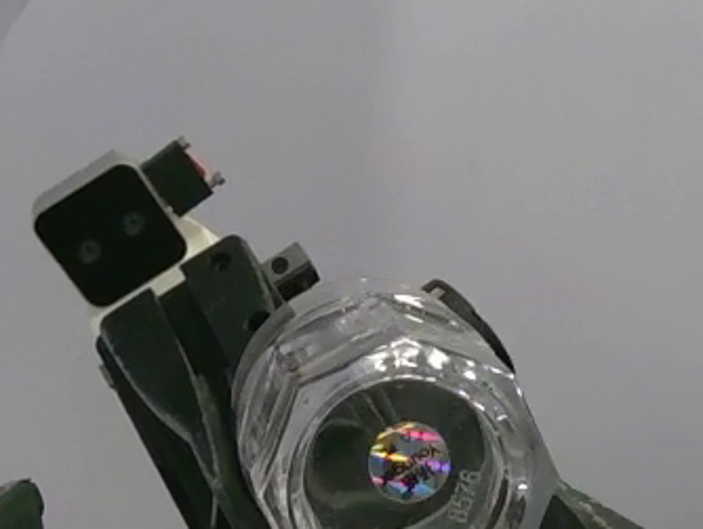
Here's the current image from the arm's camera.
[request] Checking: how far is the spot at (367, 32) from my camera right now? No need to be exact.
[reply] 0.84 m
[request] Checking: how far is the spot at (97, 178) from my camera right now? No need to be exact.
[reply] 0.28 m
[request] Checking: how far is the spot at (413, 127) from my camera right now? No need to be exact.
[reply] 0.83 m
[request] Checking: how far is the spot at (453, 344) from my camera right now? No need to be exact.
[reply] 0.14 m
[request] Checking: how far is the spot at (651, 28) from my camera right now? No need to be exact.
[reply] 0.80 m
[request] Checking: how far is the spot at (152, 199) from my camera right now? No need to be exact.
[reply] 0.28 m
[request] Could you work out the distance between the spot at (97, 178) and the spot at (611, 266)? No need to be exact.
[reply] 0.62 m
